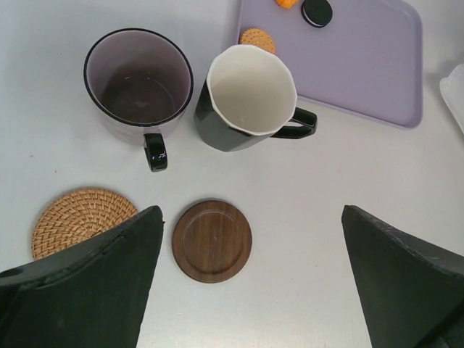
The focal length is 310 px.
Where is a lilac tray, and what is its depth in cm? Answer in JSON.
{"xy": [353, 61], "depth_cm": 46.0}
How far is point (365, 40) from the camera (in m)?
0.474
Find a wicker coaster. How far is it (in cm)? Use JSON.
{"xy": [88, 210], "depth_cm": 30.6}
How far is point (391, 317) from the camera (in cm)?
9.7
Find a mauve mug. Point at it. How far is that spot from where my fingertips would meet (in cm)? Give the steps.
Where the fingertips would meet: pixel (252, 212), depth: about 14.9 cm
Mauve mug: pixel (138, 72), depth: about 32.7 cm
Ahead = object depth - fingertip depth = 32.7 - 14.9 = 17.8 cm
Right of the fingertips: about -12.3 cm
Down from the fingertips: about -12.6 cm
Total distance = sqrt(ahead^2 + right^2 + down^2) = sqrt(17.8^2 + (-12.3)^2 + (-12.6)^2) = 25.0 cm
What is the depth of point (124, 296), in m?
0.105
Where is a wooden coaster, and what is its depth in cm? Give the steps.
Pixel: (212, 235)
Edges: (212, 200), (212, 282)
Size in pixels = 282 - 200 = 82 px
Actual size: about 8.9 cm
Depth = focal length * actual size / size in pixels = 310 * 8.9 / 82 = 33.6 cm
